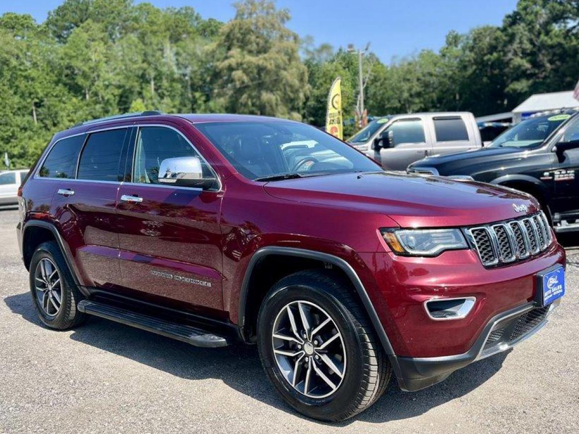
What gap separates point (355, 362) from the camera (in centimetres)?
317

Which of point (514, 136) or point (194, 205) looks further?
point (514, 136)

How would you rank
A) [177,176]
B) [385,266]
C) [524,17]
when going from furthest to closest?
[524,17], [177,176], [385,266]

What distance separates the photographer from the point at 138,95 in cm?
5822

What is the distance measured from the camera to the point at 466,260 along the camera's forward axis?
3078mm

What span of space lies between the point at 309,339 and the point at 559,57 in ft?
220

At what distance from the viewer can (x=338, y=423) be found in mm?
3422

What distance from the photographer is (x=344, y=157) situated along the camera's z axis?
4575mm

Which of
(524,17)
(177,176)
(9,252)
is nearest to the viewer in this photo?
(177,176)

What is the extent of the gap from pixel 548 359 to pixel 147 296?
3012 mm

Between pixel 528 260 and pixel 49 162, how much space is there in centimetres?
448

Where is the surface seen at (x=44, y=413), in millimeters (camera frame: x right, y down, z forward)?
(-1572, 1265, 3757)

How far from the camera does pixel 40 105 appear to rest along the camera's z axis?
54.3 m

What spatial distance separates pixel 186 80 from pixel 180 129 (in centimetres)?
5911

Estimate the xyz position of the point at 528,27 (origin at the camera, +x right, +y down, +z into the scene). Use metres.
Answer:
(26.69, -21.18, 64.19)

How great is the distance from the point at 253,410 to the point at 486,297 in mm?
1599

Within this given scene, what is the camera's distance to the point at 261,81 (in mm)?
54961

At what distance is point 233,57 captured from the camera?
2154 inches

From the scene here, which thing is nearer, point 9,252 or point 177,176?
point 177,176

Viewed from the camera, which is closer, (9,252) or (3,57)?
(9,252)

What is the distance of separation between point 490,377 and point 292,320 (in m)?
1.54

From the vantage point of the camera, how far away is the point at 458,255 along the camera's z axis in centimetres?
308

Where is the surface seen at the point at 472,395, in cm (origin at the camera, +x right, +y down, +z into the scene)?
(118, 115, 374)
